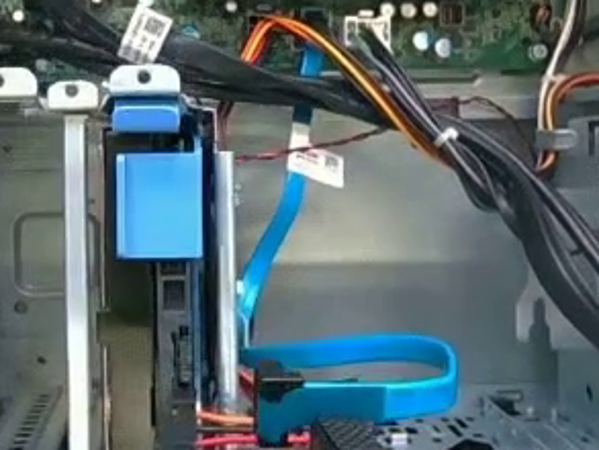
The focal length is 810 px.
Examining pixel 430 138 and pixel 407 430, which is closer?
pixel 430 138

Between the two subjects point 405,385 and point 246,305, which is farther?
point 246,305

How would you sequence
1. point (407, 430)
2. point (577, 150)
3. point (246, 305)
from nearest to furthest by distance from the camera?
point (246, 305) < point (577, 150) < point (407, 430)

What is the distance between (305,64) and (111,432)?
157 millimetres

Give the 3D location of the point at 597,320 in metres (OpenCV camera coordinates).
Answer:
(0.087, 0.027, 0.253)

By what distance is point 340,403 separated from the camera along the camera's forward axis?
0.202m

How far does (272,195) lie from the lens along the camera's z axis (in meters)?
0.354

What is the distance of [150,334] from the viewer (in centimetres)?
20.6

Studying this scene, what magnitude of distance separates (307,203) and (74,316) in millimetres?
178

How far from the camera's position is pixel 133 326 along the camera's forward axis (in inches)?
8.06

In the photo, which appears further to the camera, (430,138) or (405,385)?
(430,138)

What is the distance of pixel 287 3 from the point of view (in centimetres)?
32.8

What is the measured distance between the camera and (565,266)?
0.257 meters

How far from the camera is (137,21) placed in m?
0.258

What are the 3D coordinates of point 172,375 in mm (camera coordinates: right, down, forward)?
(-32, 38, 208)

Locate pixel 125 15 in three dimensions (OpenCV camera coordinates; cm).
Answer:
(-7.2, -8.7, 32.5)

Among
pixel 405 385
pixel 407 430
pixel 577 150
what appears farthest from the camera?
pixel 407 430

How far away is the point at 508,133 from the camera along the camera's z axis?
0.363 m

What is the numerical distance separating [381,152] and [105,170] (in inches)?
7.48

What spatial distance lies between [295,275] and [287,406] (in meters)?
0.169

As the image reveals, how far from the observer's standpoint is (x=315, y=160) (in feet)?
0.987

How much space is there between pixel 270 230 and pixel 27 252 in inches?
4.71

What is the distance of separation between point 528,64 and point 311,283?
0.438 feet
